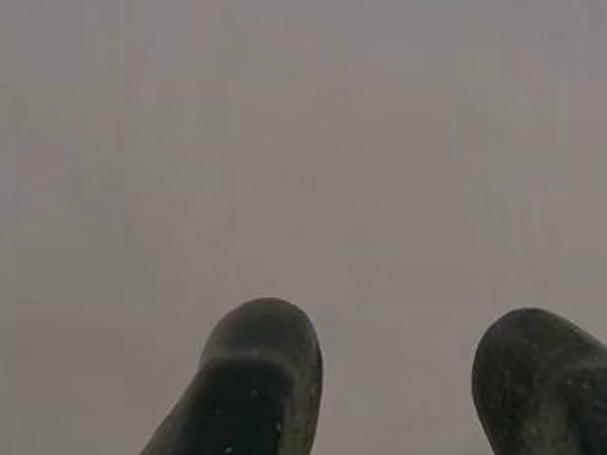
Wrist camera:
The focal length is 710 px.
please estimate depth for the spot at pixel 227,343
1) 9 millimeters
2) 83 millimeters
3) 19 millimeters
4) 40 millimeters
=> 2
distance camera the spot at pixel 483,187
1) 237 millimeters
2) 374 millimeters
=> 1
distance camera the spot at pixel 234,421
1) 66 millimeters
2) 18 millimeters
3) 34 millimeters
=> 1
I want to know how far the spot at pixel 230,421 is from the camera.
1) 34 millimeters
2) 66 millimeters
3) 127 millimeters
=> 2
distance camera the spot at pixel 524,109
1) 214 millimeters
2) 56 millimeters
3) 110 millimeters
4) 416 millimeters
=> 1
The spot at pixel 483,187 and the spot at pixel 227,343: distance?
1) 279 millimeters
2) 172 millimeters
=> 2
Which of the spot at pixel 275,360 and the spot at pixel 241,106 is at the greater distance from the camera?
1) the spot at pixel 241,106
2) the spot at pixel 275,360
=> 1
